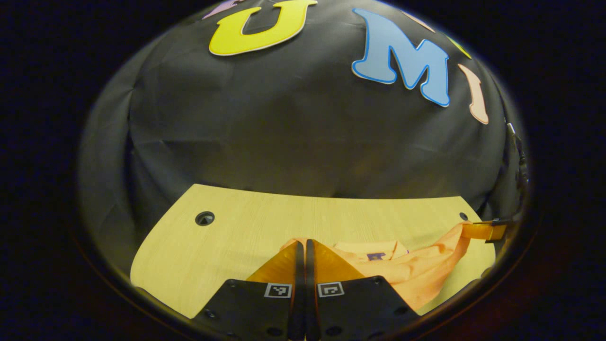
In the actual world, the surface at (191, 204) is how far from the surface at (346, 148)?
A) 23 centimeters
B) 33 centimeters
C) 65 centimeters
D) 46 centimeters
D
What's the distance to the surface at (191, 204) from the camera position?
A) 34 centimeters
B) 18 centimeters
A
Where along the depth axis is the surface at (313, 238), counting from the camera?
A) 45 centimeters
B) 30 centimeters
B
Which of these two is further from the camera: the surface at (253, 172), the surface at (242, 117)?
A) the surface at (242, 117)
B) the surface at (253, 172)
B
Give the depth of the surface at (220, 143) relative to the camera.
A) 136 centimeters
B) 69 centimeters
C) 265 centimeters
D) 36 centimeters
D
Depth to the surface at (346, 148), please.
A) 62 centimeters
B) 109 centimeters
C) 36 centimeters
C
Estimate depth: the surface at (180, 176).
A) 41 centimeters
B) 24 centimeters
A
